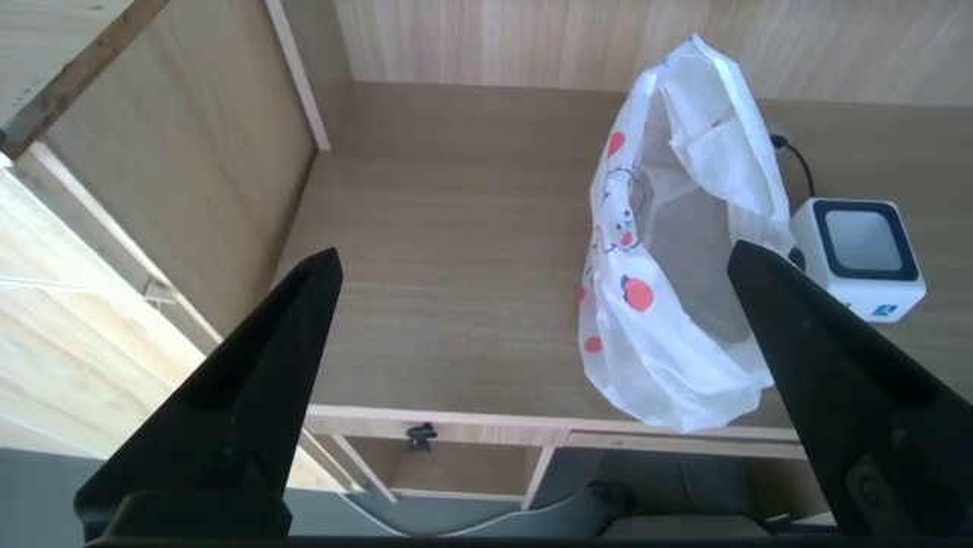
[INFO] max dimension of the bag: 33 cm
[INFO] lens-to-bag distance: 55 cm
